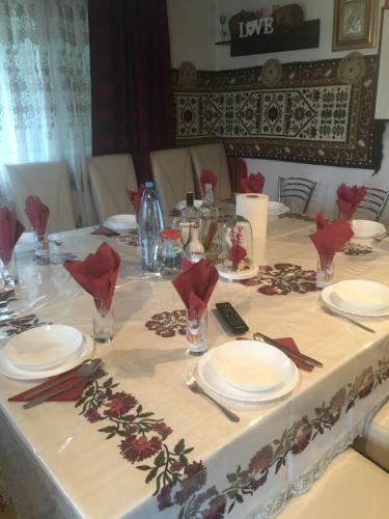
> Find the depth of the white dinner plate at (240,382). Give it in metres.
~1.52 m
> Depth to the red folded napkin at (60,397), please. Give it in metres.
~1.49 m
> Which is closer to where the photo was taken from, the spoon at (72,375) or the water bottle at (149,228)?
the spoon
> Which of the paper towel roll and the surface at (81,402) is at the front, depth-wise?
the surface at (81,402)
> does the surface at (232,236) exceed 3 m in distance from the camera
Return a boolean.
false
> Please report the distance between the lens and the surface at (10,362). Give it in metres.
~1.60 m
> Give an estimate of the distance between the white dinner plate at (240,382) and the spoon at (72,375). Give it in metres.
~0.41 m
